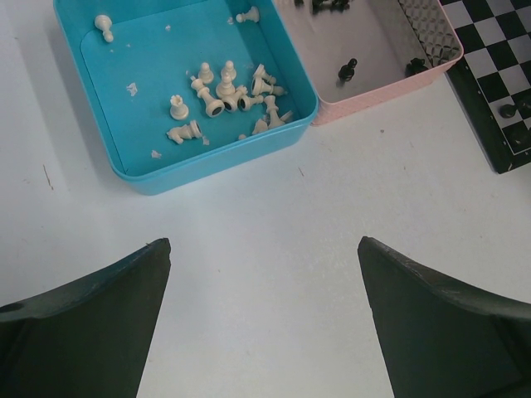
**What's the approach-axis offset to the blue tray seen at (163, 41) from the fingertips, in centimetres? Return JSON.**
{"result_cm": 25.8}

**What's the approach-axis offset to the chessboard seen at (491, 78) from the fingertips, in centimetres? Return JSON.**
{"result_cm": 26.1}

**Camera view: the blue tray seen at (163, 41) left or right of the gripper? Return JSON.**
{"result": "left"}

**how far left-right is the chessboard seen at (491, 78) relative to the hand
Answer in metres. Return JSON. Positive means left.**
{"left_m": -0.259}

